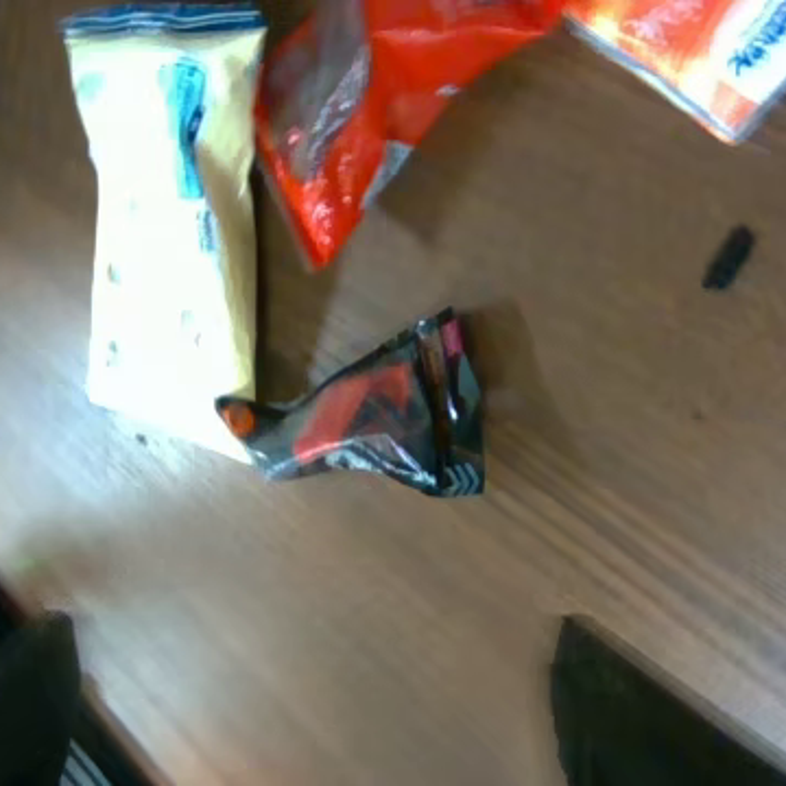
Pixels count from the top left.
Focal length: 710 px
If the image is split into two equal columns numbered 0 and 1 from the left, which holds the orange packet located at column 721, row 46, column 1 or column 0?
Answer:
Column 1.
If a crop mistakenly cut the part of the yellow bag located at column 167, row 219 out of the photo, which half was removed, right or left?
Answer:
Left.
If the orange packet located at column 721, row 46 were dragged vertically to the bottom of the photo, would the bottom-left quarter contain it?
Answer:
No.
